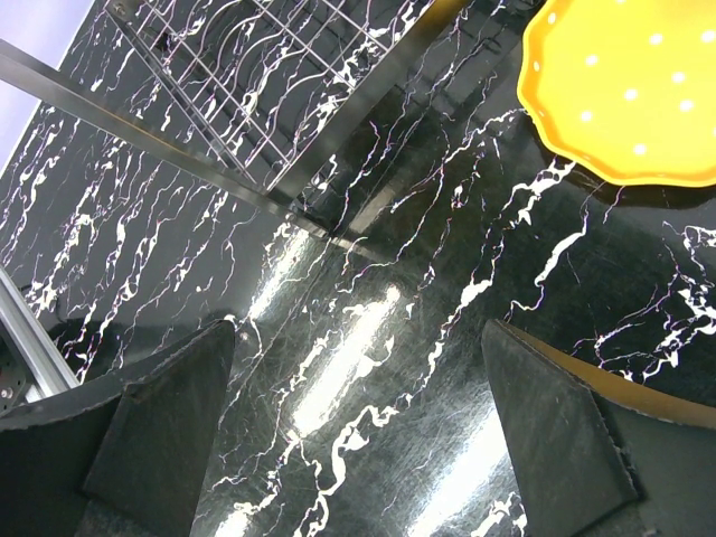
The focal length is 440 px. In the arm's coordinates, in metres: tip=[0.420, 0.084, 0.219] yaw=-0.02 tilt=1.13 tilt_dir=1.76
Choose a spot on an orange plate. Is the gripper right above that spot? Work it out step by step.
Orange plate: pixel (628, 91)
Spot straight below the gripper: (471, 351)
Offset right in the image ≈ 0.124 m
Offset up in the image ≈ 0.178 m
Image right, in the arm's axes = (cos(yaw), sin(yaw)) = (cos(-0.02), sin(-0.02)) = (1.000, -0.020)
Image up, in the arm's axes = (-sin(yaw), cos(yaw)) = (0.020, 1.000)
Move = offset right × image right + offset up × image up = 0.124 × (1.000, -0.020) + 0.178 × (0.020, 1.000) = (0.128, 0.176) m
New position = tip + move = (0.420, 0.084) + (0.128, 0.176) = (0.548, 0.260) m
Length of the move = √(0.128² + 0.176²) = 0.218 m
Lined up (within 0.02 m)? 0.218 ≥ 0.02, so no
